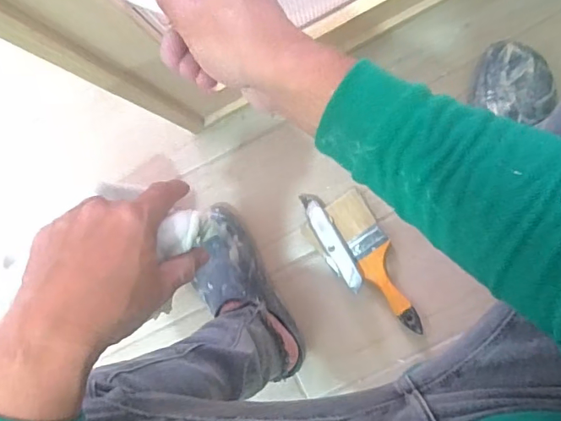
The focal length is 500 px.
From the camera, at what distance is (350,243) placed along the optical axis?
0.746m

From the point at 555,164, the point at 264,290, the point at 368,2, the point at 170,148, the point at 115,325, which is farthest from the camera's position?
the point at 170,148

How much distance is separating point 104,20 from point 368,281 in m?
0.514

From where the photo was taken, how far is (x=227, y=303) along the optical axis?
0.706m

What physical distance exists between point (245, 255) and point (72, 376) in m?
0.475

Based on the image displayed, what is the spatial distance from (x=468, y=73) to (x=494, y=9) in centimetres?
9.9

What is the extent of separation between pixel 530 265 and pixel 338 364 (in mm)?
553

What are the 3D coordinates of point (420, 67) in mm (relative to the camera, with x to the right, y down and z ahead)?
(211, -216, 750)

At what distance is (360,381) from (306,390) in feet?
0.279

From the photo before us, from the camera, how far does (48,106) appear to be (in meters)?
0.839

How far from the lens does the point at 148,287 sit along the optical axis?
0.327 m

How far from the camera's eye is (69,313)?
0.286 meters

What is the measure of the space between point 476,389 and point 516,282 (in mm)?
146

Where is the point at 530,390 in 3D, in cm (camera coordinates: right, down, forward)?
(18.2, 13.1, 36.3)

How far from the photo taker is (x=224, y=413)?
402 mm

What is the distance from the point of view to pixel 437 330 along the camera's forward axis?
29.31 inches

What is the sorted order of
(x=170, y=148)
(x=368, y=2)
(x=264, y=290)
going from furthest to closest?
(x=170, y=148)
(x=264, y=290)
(x=368, y=2)

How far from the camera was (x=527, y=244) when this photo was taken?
0.869 feet

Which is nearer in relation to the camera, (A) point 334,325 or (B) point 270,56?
(B) point 270,56

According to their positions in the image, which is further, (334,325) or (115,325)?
(334,325)

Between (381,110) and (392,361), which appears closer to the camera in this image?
(381,110)

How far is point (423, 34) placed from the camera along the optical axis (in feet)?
2.418

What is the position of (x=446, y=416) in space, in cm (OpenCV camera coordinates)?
(11.8, 14.6, 35.3)
